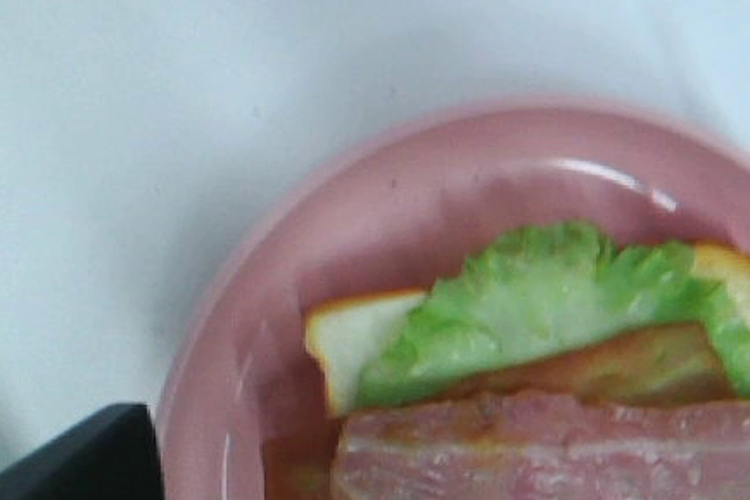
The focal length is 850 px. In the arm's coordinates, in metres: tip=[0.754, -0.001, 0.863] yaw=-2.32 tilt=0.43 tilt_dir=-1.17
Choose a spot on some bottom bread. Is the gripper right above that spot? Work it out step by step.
Bottom bread: at (344, 341)
Where the gripper would land: (406, 366)
Offset right in the image ≈ -0.015 m
Offset up in the image ≈ 0.006 m
Image right, in the arm's axes = (cos(yaw), sin(yaw)) = (cos(-2.32), sin(-2.32)) = (-0.681, -0.732)
Image up, in the arm's axes = (-sin(yaw), cos(yaw)) = (0.732, -0.681)
Move = offset right × image right + offset up × image up = -0.015 × (-0.681, -0.732) + 0.006 × (0.732, -0.681) = (0.015, 0.007) m
New position = tip + move = (0.754, -0.001) + (0.015, 0.007) = (0.769, 0.006) m
Distance to move = √(0.015² + 0.007²) = 0.017 m
Lined up (within 0.02 m)? 0.017 < 0.02, so yes
